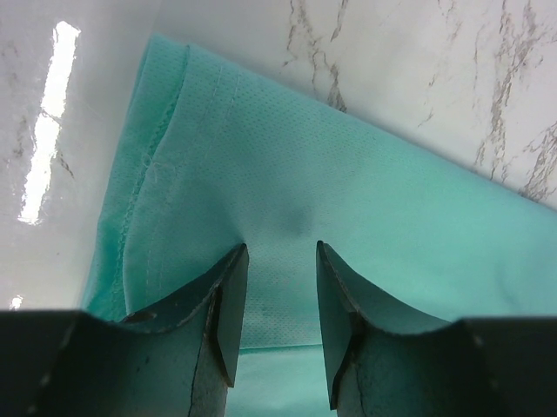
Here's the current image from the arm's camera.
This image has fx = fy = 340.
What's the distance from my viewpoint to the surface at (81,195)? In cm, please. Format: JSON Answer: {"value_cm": 11.6}
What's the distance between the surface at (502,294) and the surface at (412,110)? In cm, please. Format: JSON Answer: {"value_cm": 19.2}
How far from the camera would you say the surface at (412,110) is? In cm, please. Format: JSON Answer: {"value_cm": 15.0}
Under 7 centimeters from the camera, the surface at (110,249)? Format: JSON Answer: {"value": false}
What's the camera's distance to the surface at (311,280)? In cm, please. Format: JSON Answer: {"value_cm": 17.9}
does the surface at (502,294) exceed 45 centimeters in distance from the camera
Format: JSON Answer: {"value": false}
